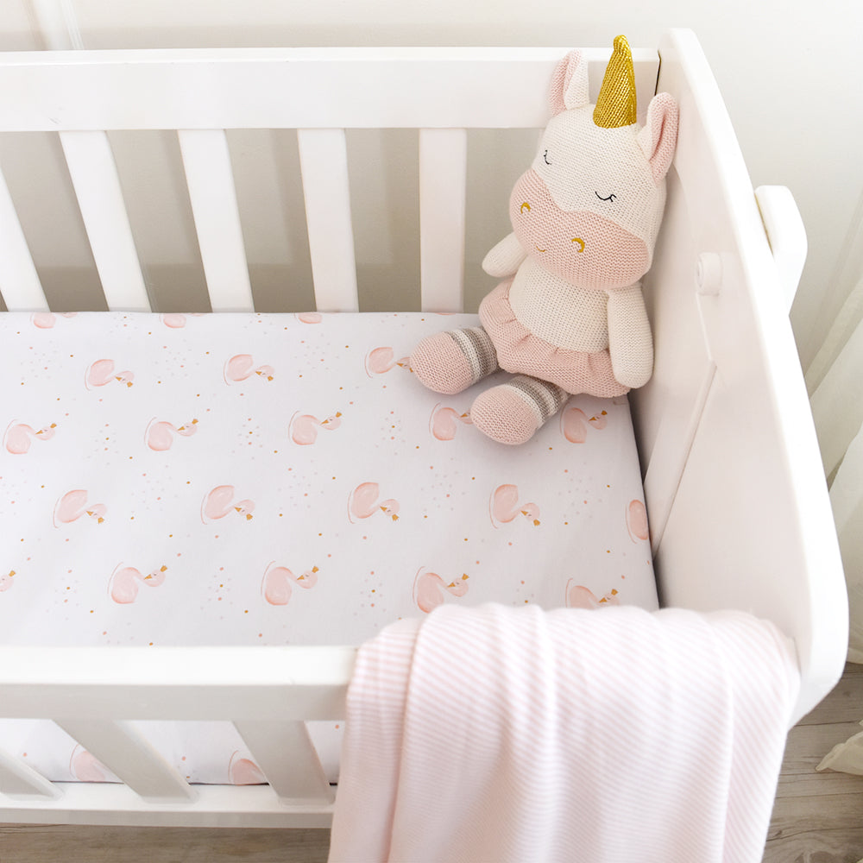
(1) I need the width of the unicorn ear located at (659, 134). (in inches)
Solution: Probably around 1.1 in.
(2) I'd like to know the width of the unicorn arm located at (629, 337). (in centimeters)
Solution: Looks like 3.4 cm.
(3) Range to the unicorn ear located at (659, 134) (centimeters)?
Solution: Estimated at 94.9 cm.
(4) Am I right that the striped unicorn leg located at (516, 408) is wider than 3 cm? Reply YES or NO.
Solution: YES
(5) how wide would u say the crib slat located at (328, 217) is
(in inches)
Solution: Probably around 1.5 in.
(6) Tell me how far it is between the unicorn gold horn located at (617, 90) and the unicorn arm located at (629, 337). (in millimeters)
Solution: It comes to 192 mm.
